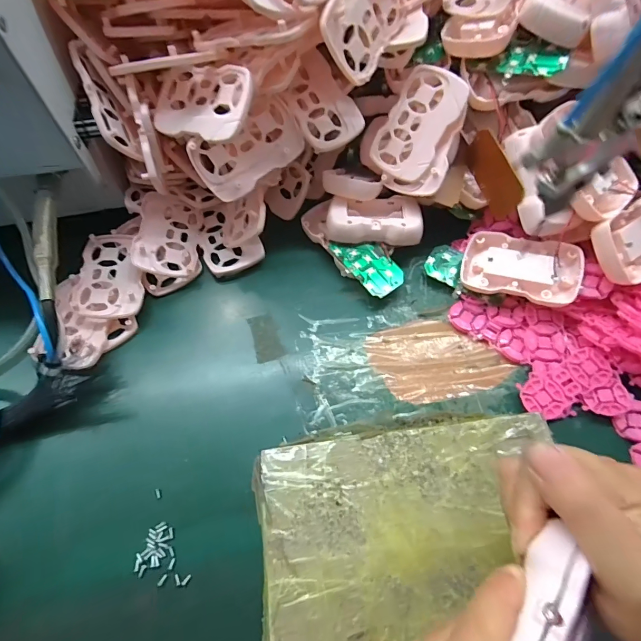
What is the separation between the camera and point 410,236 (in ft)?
1.134

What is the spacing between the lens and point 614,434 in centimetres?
29.5

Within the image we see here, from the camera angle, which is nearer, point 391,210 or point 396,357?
point 396,357

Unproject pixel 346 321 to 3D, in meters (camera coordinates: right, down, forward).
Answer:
(0.023, 0.001, 0.340)

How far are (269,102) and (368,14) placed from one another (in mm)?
94

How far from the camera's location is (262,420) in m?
0.299

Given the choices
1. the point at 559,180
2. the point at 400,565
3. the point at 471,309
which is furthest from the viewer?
the point at 471,309

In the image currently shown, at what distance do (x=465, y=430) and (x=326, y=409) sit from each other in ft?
0.338

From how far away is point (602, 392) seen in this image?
30.0 centimetres

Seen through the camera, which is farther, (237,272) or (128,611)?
(237,272)

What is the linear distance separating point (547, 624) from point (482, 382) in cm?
18.4

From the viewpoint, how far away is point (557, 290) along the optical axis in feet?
1.047

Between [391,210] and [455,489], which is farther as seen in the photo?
[391,210]

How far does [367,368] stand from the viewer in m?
0.317

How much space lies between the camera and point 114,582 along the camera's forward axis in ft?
0.803

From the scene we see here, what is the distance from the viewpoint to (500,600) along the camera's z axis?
0.491ft

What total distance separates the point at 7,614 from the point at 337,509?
21.6cm

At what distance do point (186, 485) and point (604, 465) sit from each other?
251 mm

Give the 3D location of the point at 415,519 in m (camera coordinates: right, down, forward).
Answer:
(0.061, 0.127, 0.245)

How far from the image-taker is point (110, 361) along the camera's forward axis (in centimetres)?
32.5

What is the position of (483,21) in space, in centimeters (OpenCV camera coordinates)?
(13.1, -23.9, 30.8)

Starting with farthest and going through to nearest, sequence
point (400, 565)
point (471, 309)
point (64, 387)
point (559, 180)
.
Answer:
point (471, 309) → point (64, 387) → point (400, 565) → point (559, 180)

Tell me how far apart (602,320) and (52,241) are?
440mm
